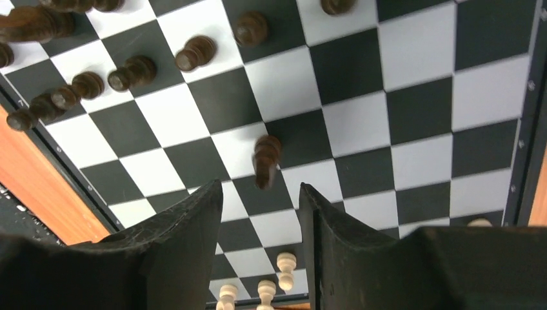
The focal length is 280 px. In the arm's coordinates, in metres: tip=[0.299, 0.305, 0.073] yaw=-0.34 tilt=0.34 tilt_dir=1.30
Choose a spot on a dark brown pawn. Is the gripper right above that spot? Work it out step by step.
Dark brown pawn: pixel (198, 51)
Going straight down, the gripper lands at: (260, 183)
Gap right in the image ≈ -0.029 m
Gap up in the image ≈ 0.066 m
Image right, in the arm's axes = (cos(yaw), sin(yaw)) = (cos(-0.34), sin(-0.34)) = (0.943, -0.333)
Image up, in the arm's axes = (-sin(yaw), cos(yaw)) = (0.333, 0.943)
Move = gap right × image right + gap up × image up = -0.029 × (0.943, -0.333) + 0.066 × (0.333, 0.943) = (-0.005, 0.072) m
Target = tip + move = (0.299, 0.305) + (-0.005, 0.072) = (0.294, 0.377) m
Distance to move = √((-0.005)² + 0.072²) = 0.072 m
Lined up (within 0.02 m)? 0.072 ≥ 0.02, so no
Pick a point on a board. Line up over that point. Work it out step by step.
Board: pixel (384, 86)
Going straight down, the gripper lands at: (260, 183)
Gap right in the image ≈ 0.068 m
Gap up in the image ≈ 0.044 m
Image right, in the arm's axes = (cos(yaw), sin(yaw)) = (cos(-0.34), sin(-0.34)) = (0.943, -0.333)
Image up, in the arm's axes = (-sin(yaw), cos(yaw)) = (0.333, 0.943)
Move = gap right × image right + gap up × image up = 0.068 × (0.943, -0.333) + 0.044 × (0.333, 0.943) = (0.079, 0.019) m
Target = tip + move = (0.299, 0.305) + (0.079, 0.019) = (0.378, 0.324) m
Distance to move = √(0.079² + 0.019²) = 0.081 m
Lined up before the move (within 0.02 m)? 0.081 ≥ 0.02, so no
